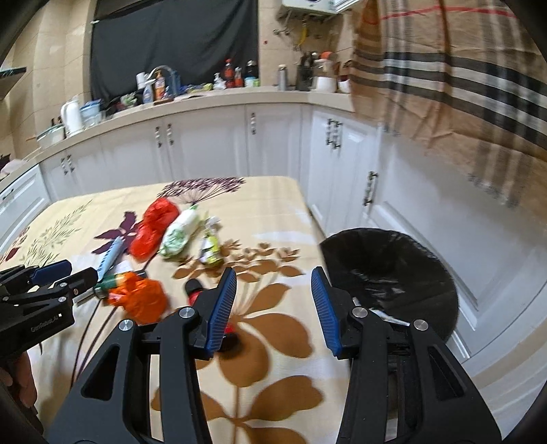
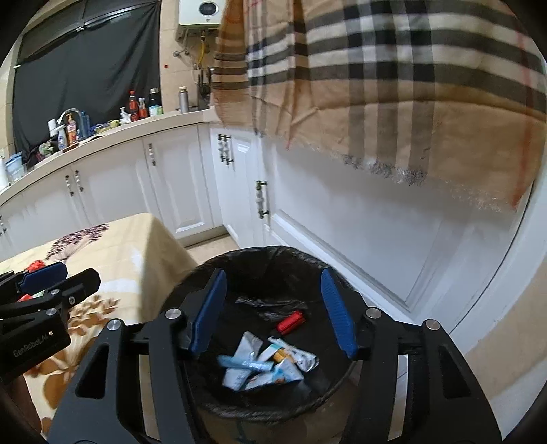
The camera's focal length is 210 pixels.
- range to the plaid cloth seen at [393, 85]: 15.4 cm
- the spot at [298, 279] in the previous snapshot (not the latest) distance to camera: 20.0 cm
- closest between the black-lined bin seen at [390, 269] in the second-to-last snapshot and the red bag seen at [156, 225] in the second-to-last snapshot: The red bag
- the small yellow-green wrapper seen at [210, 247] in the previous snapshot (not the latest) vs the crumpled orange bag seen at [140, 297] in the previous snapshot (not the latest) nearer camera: The crumpled orange bag
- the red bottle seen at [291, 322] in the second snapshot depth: 31.9 cm
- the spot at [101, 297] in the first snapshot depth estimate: 15.4 cm
